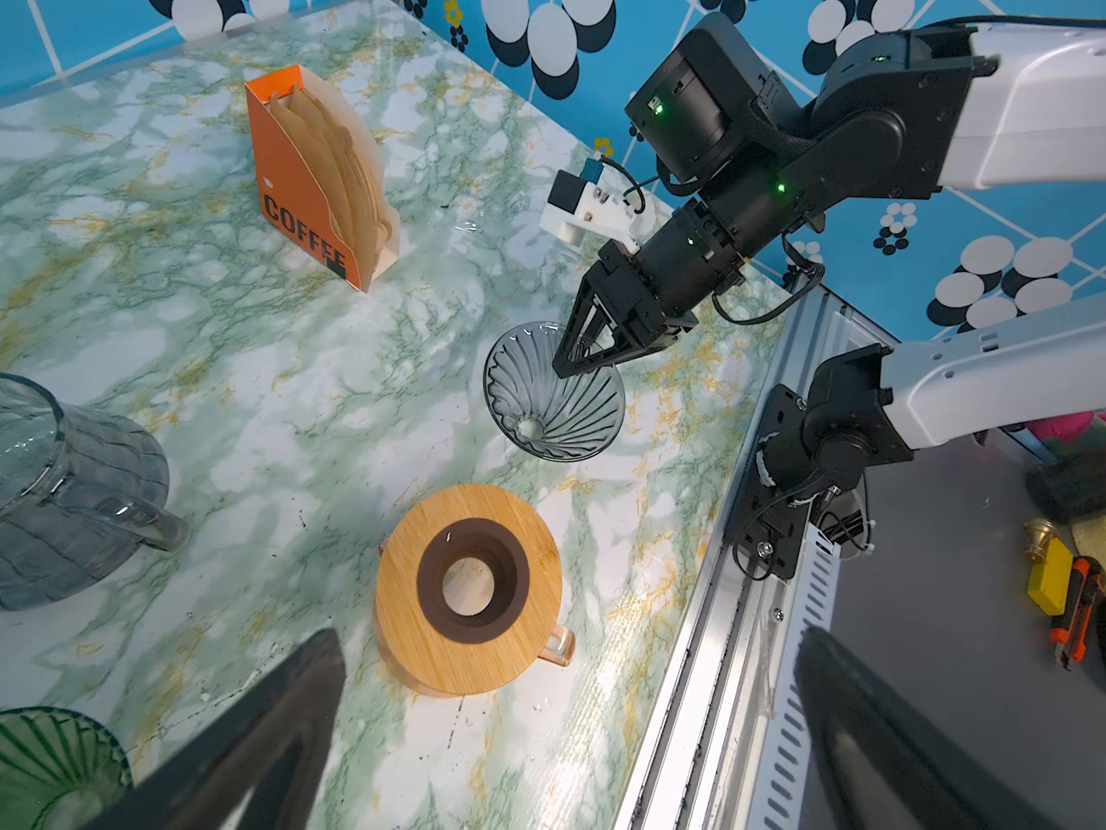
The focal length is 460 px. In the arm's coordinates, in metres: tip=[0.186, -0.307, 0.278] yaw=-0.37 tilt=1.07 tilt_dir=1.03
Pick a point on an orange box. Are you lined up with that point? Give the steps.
Orange box: pixel (292, 197)
Going straight down, the gripper lands at: (458, 684)
Gap right in the picture: about -0.171 m
Gap up in the picture: about 0.324 m
Picture right, in the arm's axes = (cos(yaw), sin(yaw)) = (cos(-0.37), sin(-0.37)) = (0.932, -0.362)
Picture up, in the arm's axes = (-sin(yaw), cos(yaw)) = (0.362, 0.932)
Move = gap right * picture right + gap up * picture up = -0.171 * (0.932, -0.362) + 0.324 * (0.362, 0.932) = (-0.042, 0.364) m
Target = tip + move = (0.186, -0.307) + (-0.042, 0.364) = (0.144, 0.057) m
Distance to move = sqrt((-0.042)^2 + 0.364^2) = 0.366 m
Lined up (within 0.02 m)? 0.366 >= 0.02, so no
